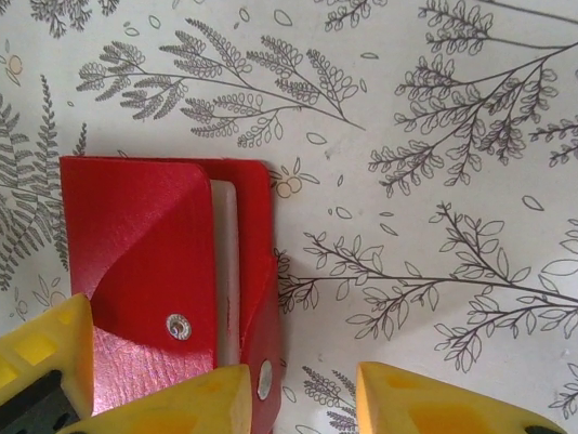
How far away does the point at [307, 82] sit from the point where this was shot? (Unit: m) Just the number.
0.125
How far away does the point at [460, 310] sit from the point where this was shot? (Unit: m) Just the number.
0.116
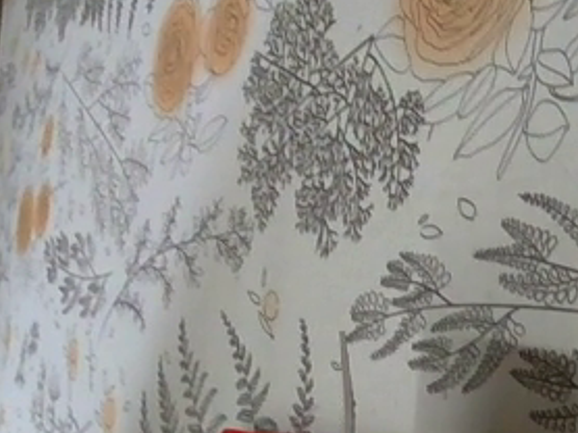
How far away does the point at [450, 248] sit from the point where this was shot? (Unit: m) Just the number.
0.145
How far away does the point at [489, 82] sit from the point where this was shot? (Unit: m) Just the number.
0.143
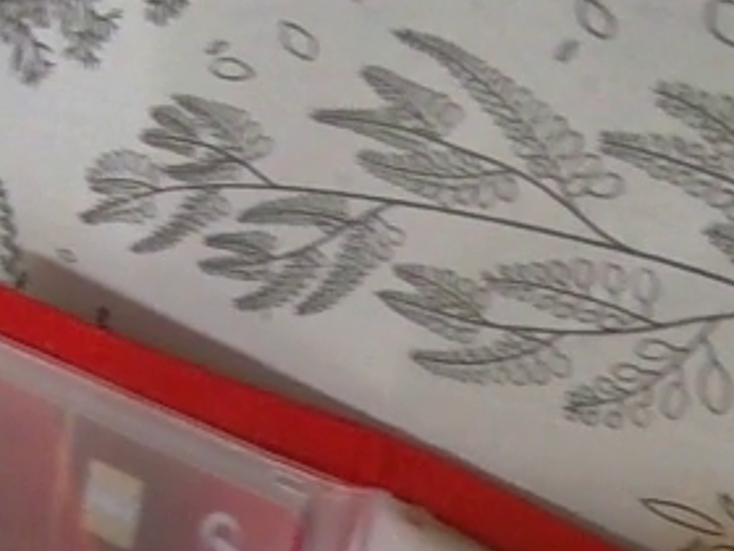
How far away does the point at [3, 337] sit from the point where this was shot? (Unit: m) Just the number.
0.142
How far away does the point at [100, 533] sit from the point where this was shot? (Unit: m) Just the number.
0.134
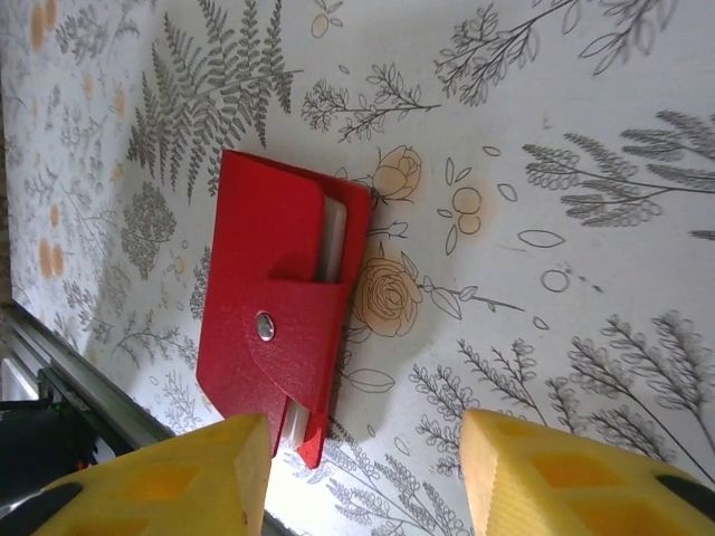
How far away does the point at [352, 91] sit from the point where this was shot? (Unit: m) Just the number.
0.148
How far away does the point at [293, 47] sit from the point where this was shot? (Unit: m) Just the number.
0.165
